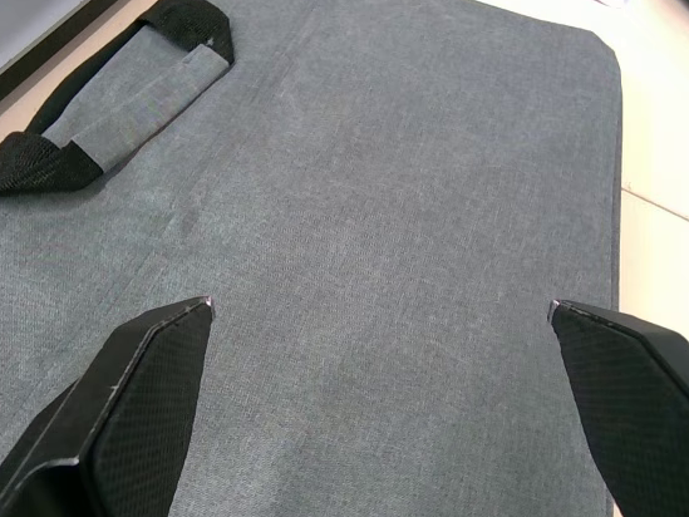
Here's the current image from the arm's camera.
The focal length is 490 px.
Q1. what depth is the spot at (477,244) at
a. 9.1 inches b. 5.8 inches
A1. a

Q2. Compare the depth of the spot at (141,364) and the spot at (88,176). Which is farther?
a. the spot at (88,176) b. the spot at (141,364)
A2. a

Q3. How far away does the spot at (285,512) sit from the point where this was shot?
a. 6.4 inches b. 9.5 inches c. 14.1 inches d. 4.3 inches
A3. a

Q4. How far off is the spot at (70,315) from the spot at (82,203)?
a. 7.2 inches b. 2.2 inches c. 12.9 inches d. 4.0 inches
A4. b

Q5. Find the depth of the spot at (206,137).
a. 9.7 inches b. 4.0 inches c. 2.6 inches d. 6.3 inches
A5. a

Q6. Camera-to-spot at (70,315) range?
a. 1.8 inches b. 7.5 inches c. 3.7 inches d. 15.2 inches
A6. b

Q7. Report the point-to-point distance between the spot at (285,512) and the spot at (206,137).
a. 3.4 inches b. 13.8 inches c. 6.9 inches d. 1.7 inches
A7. c

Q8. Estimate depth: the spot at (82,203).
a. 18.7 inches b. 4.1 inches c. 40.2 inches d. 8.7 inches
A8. d

